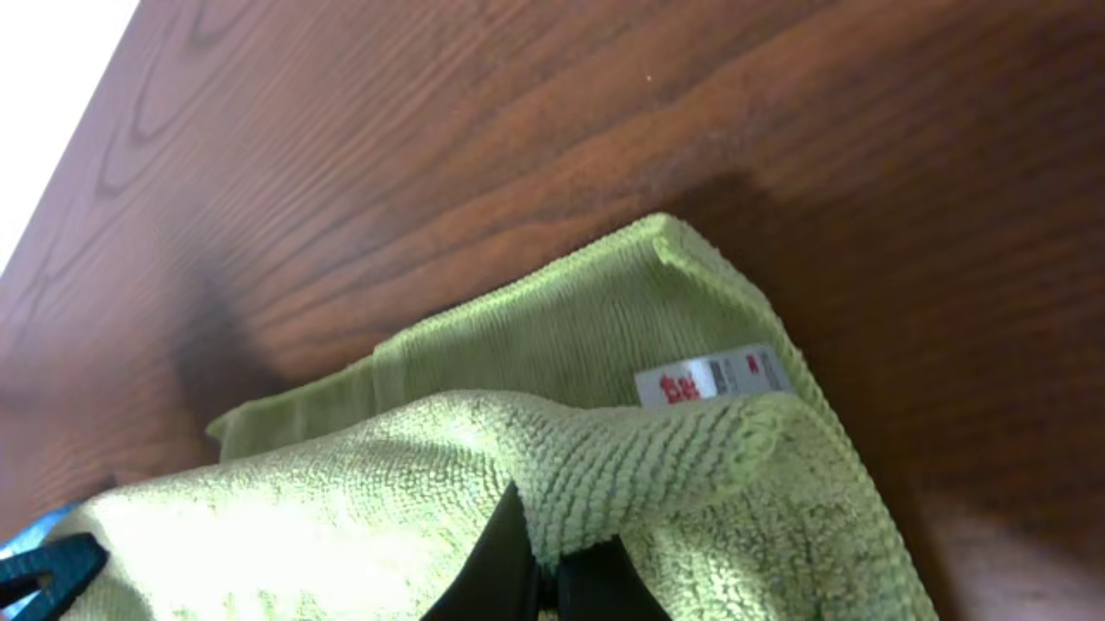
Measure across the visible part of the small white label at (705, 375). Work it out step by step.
Real size ≈ 3.4 cm
Edges: (636, 382), (782, 368)
Apparent size = √((782 − 636)² + (382 − 368)²) = 147 px
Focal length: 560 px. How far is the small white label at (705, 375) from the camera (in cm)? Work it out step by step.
Depth = focal length × real size ÷ apparent size = 560 × 3.4 ÷ 147 = 13.0 cm
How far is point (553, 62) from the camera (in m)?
0.170
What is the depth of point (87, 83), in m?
0.487
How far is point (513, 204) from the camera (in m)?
0.176
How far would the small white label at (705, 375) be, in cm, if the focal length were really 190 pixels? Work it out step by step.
Depth = focal length × real size ÷ apparent size = 190 × 3.4 ÷ 147 = 4.4 cm
